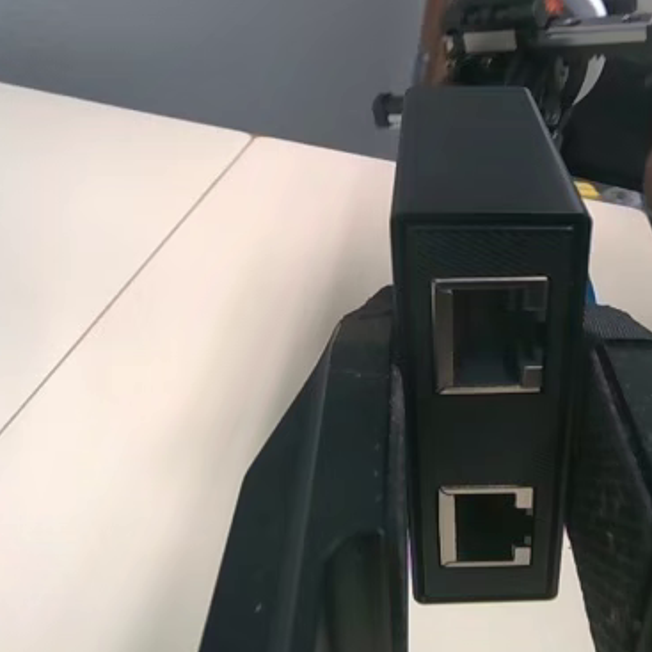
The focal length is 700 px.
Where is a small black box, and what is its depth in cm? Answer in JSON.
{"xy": [491, 224], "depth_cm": 7.3}
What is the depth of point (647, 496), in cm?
6.0
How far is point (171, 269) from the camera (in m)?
0.485
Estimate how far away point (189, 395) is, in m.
0.391
